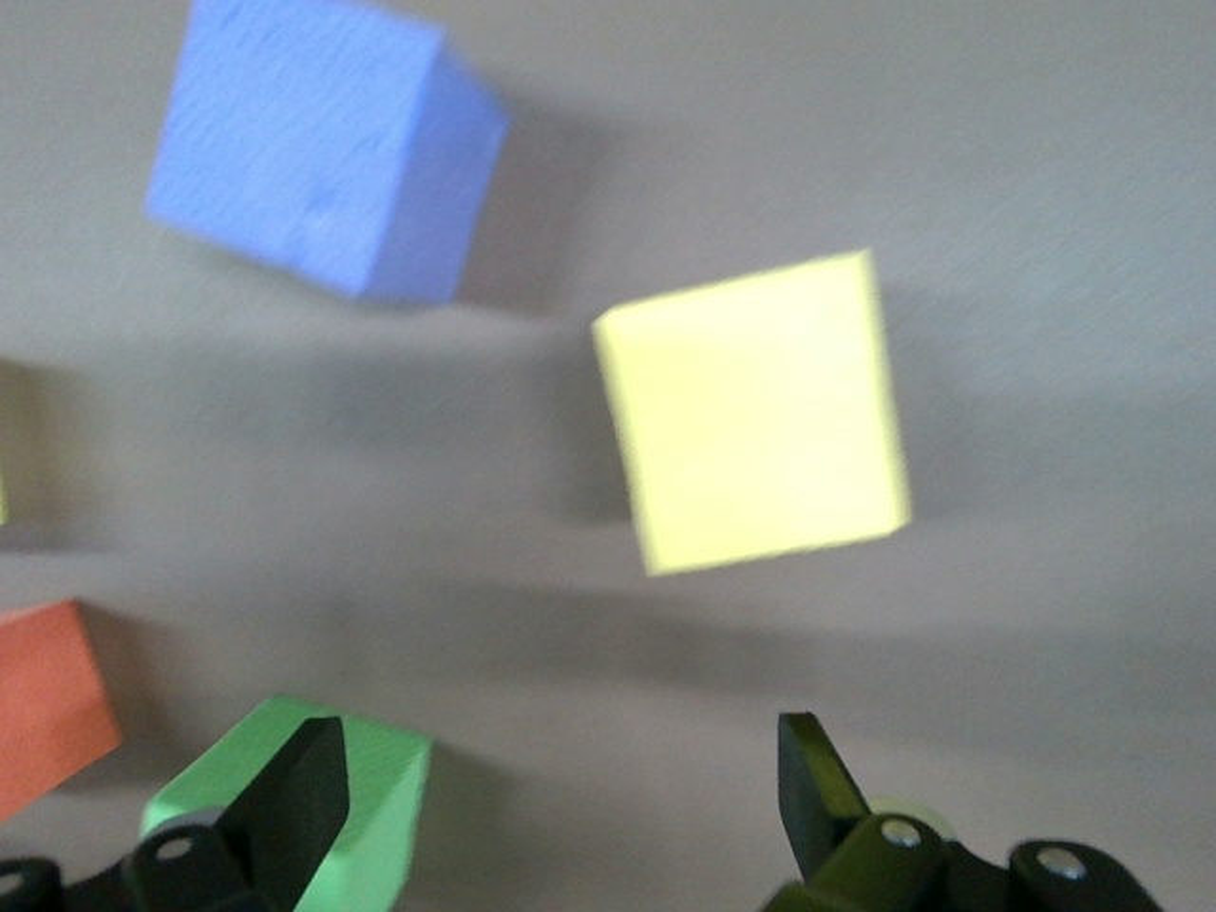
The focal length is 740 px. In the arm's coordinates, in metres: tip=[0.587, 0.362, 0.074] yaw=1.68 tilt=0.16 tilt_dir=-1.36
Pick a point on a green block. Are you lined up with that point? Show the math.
Green block: at (361, 874)
Spot straight below the gripper: (615, 611)
Error right in the picture ≈ -0.069 m
Error up in the picture ≈ -0.068 m
Picture right, in the arm's axes = (cos(yaw), sin(yaw)) = (cos(1.68), sin(1.68)) = (-0.109, 0.994)
Picture up, in the arm's axes = (-sin(yaw), cos(yaw)) = (-0.994, -0.109)
Move = error right × picture right + error up × picture up = -0.069 × (-0.109, 0.994) + (-0.068) × (-0.994, -0.109) = (0.075, -0.061) m
Goal = tip + move = (0.587, 0.362) + (0.075, -0.061) = (0.662, 0.301) m
Length of the move = √(0.075² + (-0.061)²) = 0.097 m
Lined up (within 0.02 m)? 0.097 ≥ 0.02, so no
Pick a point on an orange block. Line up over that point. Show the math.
Orange block: at (57, 717)
Spot straight below the gripper: (615, 611)
Error right in the picture ≈ -0.193 m
Error up in the picture ≈ -0.039 m
Picture right, in the arm's axes = (cos(yaw), sin(yaw)) = (cos(1.68), sin(1.68)) = (-0.109, 0.994)
Picture up, in the arm's axes = (-sin(yaw), cos(yaw)) = (-0.994, -0.109)
Move = error right × picture right + error up × picture up = -0.193 × (-0.109, 0.994) + (-0.039) × (-0.994, -0.109) = (0.060, -0.188) m
Goal = tip + move = (0.587, 0.362) + (0.060, -0.188) = (0.647, 0.174) m
Length of the move = √(0.060² + (-0.188)²) = 0.197 m
Lined up before moving (within 0.02 m)? 0.197 ≥ 0.02, so no
